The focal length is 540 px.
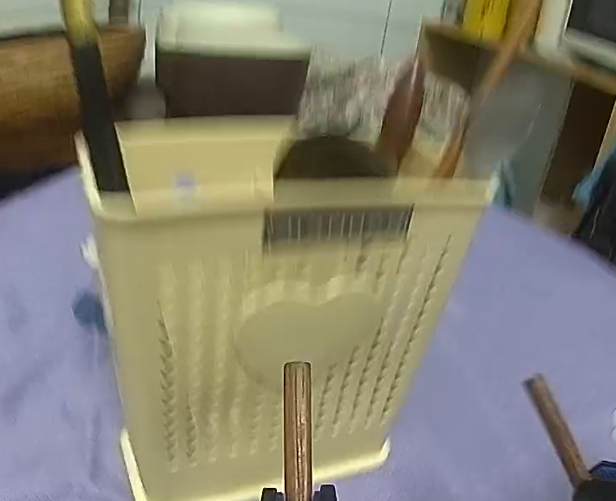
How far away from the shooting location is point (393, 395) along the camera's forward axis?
234mm

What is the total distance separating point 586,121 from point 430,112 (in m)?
0.439

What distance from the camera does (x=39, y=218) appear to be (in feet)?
1.474

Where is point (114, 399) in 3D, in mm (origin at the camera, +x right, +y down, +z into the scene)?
(-108, 80, 274)

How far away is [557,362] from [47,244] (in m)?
0.420

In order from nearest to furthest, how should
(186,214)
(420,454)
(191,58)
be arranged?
(186,214)
(420,454)
(191,58)

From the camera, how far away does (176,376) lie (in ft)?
0.571

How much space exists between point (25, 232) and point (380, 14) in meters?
1.101

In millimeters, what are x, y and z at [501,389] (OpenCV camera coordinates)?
(130, 88, 330)

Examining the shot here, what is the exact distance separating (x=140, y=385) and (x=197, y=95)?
63.6 cm

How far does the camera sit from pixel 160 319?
159mm

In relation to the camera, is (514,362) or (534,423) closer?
(534,423)

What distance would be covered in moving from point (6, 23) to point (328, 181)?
112.1 centimetres

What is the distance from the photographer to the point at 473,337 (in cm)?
37.8

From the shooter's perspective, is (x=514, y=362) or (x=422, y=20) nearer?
(x=514, y=362)

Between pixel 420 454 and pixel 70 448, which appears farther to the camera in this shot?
pixel 420 454

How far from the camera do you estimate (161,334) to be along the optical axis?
0.162 metres

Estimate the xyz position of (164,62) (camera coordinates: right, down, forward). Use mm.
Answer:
(-203, -281, 728)

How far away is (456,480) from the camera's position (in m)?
0.258

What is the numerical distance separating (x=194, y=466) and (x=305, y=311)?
0.085 metres

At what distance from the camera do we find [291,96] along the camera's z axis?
0.802m

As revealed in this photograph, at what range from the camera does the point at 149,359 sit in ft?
0.548

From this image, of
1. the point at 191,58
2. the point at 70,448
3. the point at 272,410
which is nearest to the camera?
the point at 272,410
